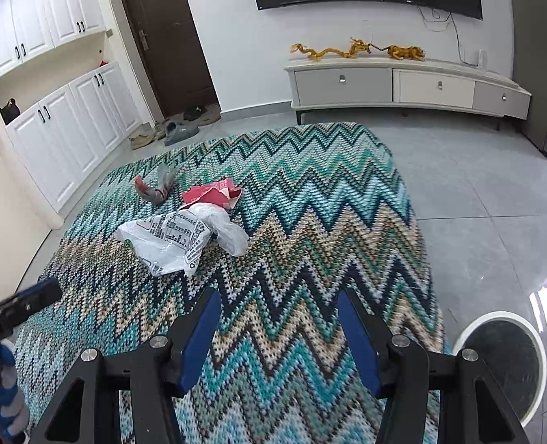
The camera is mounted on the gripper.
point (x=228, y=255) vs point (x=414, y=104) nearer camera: Point (x=228, y=255).
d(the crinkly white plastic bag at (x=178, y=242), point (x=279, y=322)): 135 millimetres.
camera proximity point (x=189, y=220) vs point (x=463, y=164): Point (x=189, y=220).
